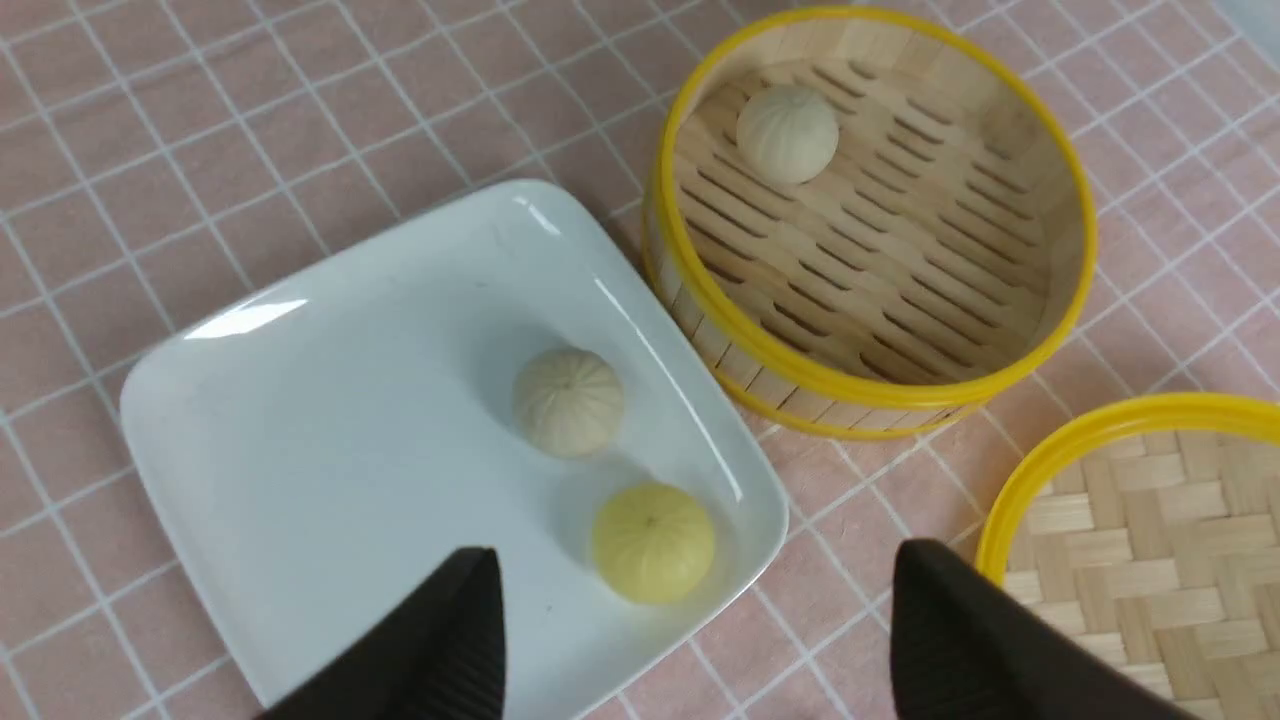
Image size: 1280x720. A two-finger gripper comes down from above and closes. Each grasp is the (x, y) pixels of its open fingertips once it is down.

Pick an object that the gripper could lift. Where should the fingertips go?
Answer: [[572, 552], [725, 544]]

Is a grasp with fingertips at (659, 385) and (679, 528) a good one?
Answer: No

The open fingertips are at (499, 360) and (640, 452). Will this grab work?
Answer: Yes

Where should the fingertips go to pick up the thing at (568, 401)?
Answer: [[489, 401], [640, 422]]

